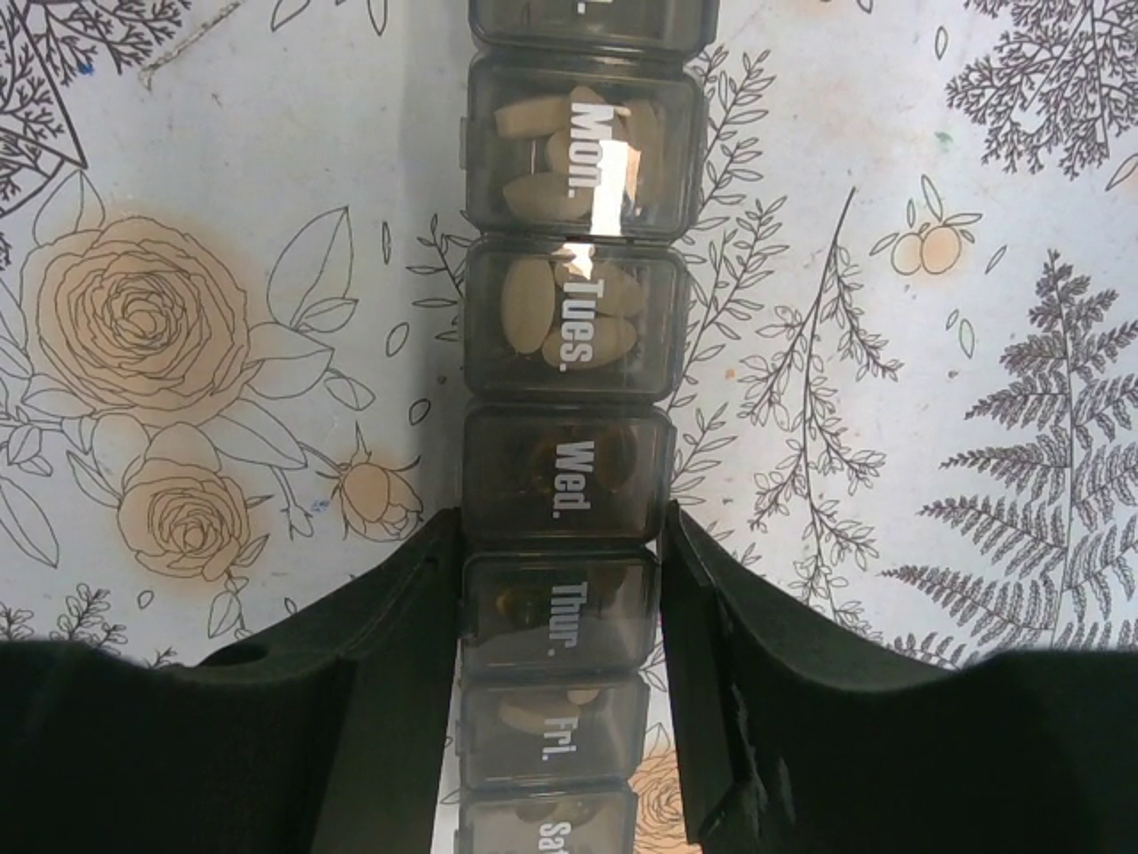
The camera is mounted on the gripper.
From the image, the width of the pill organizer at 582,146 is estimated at 2.7 cm.
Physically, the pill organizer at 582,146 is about 3.9 cm in length.
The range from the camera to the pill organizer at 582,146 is 11.3 cm.
